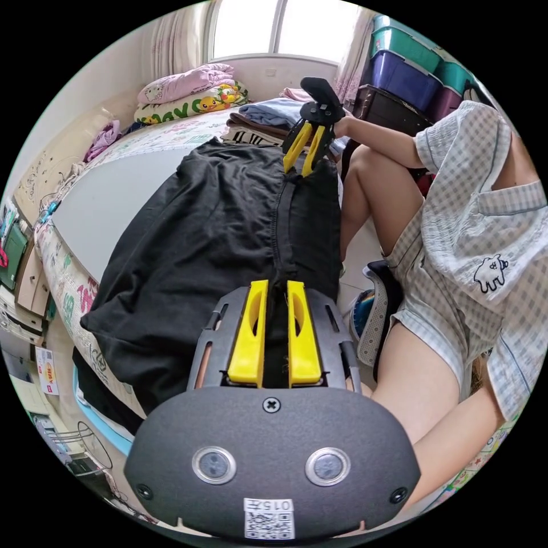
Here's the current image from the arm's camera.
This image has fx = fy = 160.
The range from the camera to the black garment at (228,216) is twenty-one centimetres.
The range from the camera to point (299,182) is twenty-six centimetres.
The range from the camera to point (369,330) is forty-one centimetres.
The range from the camera to point (209,272) is eighteen centimetres.
The range from the camera to point (369,238) is eighty-eight centimetres.
